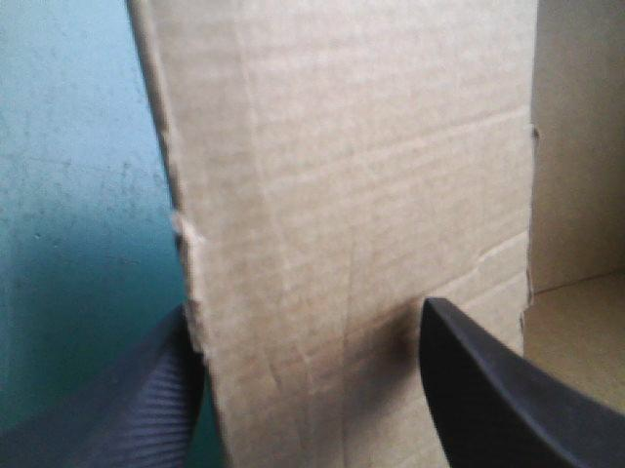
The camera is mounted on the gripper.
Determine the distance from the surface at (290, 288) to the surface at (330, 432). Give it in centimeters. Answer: 4.2cm
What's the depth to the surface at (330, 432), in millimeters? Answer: 120mm
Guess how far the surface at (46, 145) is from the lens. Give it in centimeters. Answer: 28.8cm
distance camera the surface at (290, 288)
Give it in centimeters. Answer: 10.6cm
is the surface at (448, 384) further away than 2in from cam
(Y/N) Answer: Y
